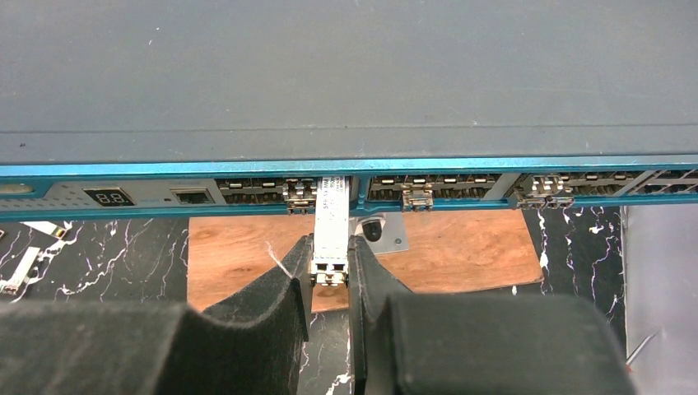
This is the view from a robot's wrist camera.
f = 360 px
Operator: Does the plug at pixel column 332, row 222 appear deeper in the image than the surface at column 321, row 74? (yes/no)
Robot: No.
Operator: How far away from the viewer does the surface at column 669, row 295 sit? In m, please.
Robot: 0.444 m.
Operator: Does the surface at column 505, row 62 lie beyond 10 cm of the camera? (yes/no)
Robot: Yes.
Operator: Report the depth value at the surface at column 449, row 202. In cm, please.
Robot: 17.3 cm.
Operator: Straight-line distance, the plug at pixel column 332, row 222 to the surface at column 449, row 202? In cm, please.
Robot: 6.8 cm.
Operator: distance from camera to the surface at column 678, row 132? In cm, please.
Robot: 16.1 cm.
